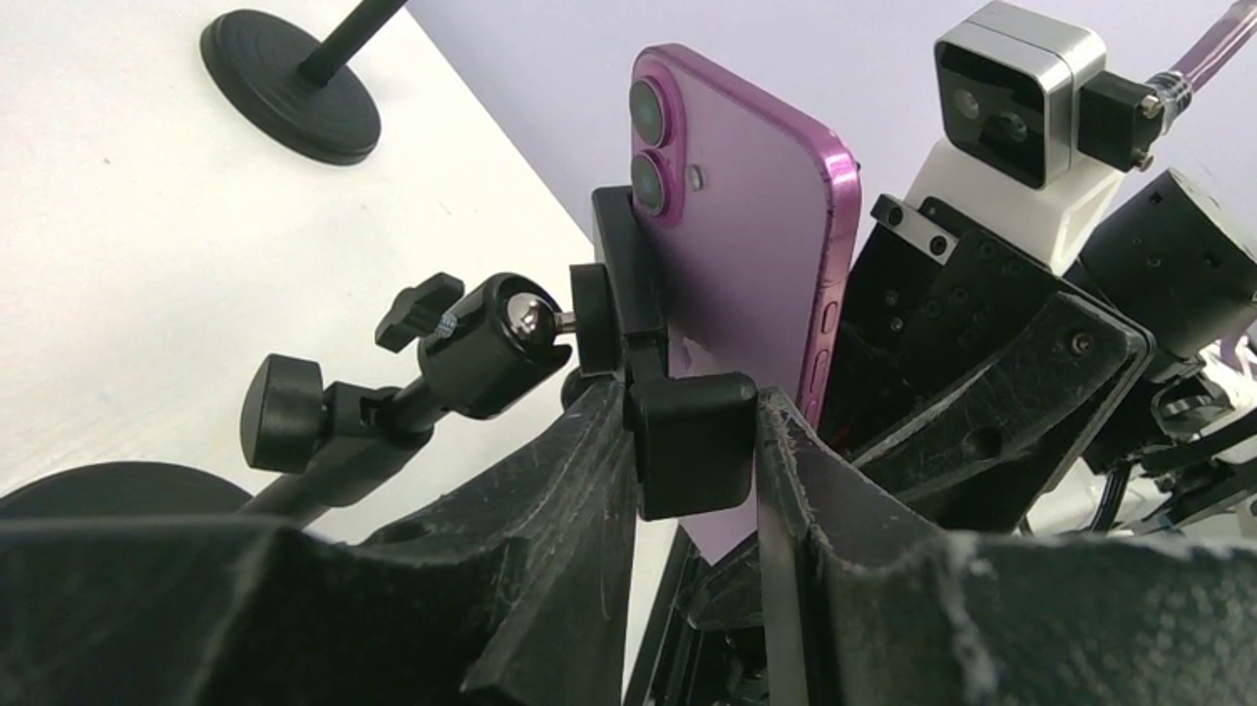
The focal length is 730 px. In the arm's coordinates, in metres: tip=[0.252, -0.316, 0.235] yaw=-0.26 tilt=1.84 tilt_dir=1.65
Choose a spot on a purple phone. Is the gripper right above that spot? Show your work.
Purple phone: at (747, 188)
Where the gripper would land: (696, 393)
Offset right in the image ≈ -0.026 m (as if seen from straight overhead; perspective puts the point's pixel right of the landing spot)
Offset up in the image ≈ 0.011 m
Image right, in the arm's axes = (cos(yaw), sin(yaw)) = (cos(-0.26), sin(-0.26)) = (0.966, -0.257)
Image up, in the arm's axes = (-sin(yaw), cos(yaw)) = (0.257, 0.966)
Move = offset right · image right + offset up · image up = -0.026 · (0.966, -0.257) + 0.011 · (0.257, 0.966) = (-0.022, 0.017) m
Target = tip + move = (0.252, -0.316) + (-0.022, 0.017) = (0.230, -0.299) m
Length of the move = √((-0.022)² + 0.017²) = 0.028 m
Lined up (within 0.02 m)? 0.028 ≥ 0.02, so no
